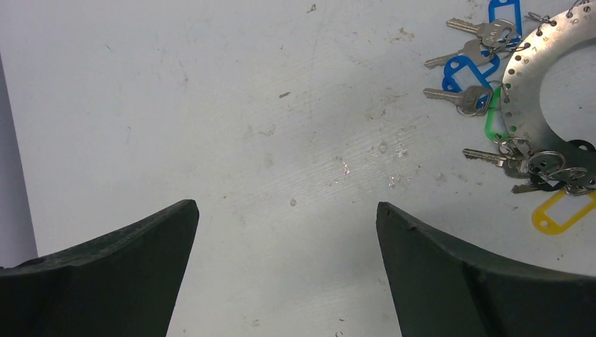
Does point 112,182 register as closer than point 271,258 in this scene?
No

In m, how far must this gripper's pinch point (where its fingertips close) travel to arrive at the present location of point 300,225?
0.151

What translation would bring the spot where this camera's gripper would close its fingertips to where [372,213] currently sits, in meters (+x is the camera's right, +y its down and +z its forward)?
(0.075, 0.021, 0.126)

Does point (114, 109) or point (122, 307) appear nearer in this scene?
point (122, 307)

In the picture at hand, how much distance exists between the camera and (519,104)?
0.777 feet

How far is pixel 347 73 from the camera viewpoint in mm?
292

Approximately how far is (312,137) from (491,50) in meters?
0.171

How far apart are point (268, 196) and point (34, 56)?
419mm

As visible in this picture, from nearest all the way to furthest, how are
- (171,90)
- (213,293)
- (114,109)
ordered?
(213,293)
(171,90)
(114,109)

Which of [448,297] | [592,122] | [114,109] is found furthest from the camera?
[114,109]

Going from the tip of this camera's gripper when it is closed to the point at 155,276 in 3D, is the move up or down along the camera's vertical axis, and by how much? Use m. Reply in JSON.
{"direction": "down", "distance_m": 0.020}

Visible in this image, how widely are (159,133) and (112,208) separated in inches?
4.38

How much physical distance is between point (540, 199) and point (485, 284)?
0.763 ft

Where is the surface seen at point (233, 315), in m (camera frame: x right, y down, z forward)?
(-0.064, 0.147, 0.311)

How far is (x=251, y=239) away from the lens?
0.311 m

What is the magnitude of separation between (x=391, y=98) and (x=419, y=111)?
27 millimetres

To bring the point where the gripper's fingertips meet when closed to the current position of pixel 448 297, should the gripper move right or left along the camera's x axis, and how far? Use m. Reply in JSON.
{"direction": "right", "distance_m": 0.044}

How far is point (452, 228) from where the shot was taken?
0.836ft

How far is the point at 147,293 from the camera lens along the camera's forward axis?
10.0cm

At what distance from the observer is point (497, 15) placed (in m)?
0.256

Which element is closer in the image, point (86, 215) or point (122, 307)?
point (122, 307)

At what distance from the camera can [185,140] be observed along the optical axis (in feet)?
1.128

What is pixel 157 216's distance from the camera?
0.117 metres

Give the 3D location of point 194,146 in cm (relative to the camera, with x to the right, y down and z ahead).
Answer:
(-11.4, -2.9, 34.0)

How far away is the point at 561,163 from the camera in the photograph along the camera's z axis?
8.89 inches

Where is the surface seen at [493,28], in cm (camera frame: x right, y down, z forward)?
(16.7, -12.3, 25.6)

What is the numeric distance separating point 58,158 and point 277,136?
0.316 meters
